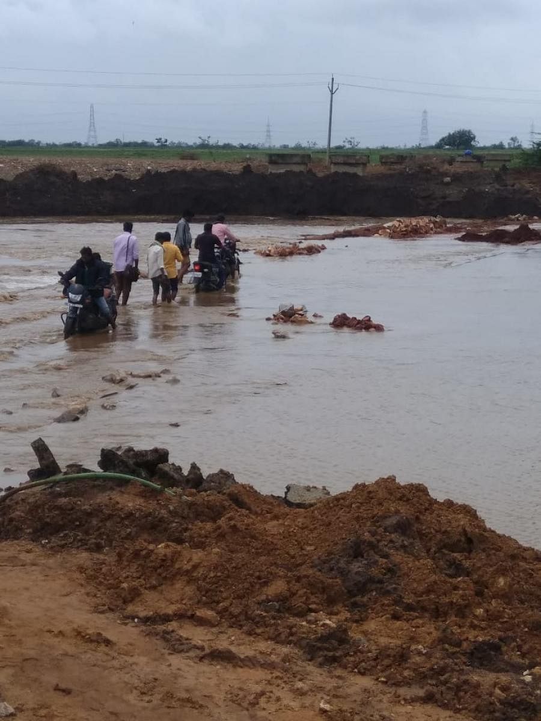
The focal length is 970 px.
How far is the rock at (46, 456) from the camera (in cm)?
721.1
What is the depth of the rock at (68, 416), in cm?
1047.7
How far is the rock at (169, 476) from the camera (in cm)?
707.8
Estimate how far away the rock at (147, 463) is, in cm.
727.0
